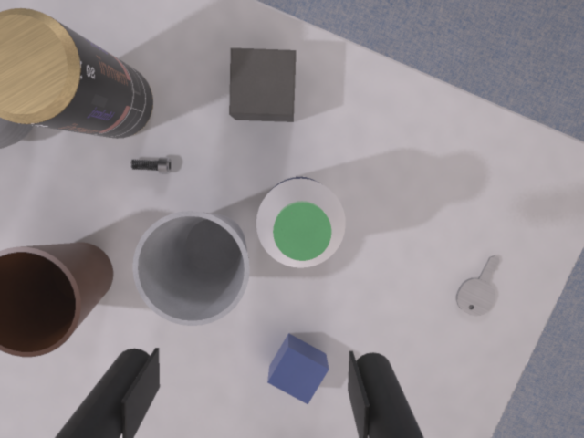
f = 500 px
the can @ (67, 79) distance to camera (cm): 23.1
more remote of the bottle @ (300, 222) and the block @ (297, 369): block
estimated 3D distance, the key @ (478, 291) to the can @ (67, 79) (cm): 30.8
